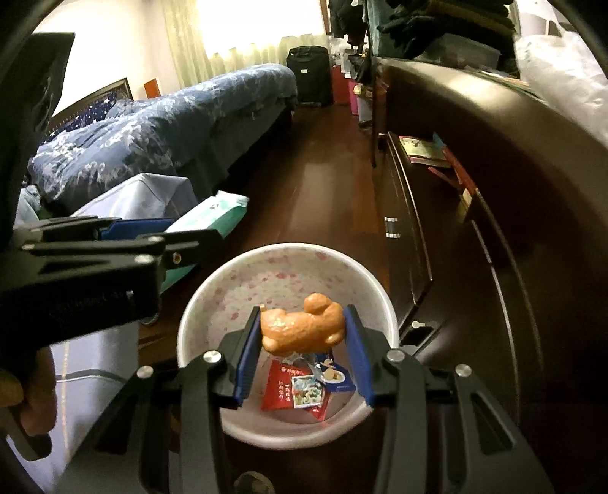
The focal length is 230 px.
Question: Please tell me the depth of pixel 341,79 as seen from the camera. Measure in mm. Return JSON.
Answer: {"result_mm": 1953}

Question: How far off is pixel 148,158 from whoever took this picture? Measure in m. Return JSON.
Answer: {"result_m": 0.466}

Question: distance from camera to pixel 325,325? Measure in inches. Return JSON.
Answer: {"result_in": 4.0}

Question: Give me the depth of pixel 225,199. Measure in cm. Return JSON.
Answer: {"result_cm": 15.0}

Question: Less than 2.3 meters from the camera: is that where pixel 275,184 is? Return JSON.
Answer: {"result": true}

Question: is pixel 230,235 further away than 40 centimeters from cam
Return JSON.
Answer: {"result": true}

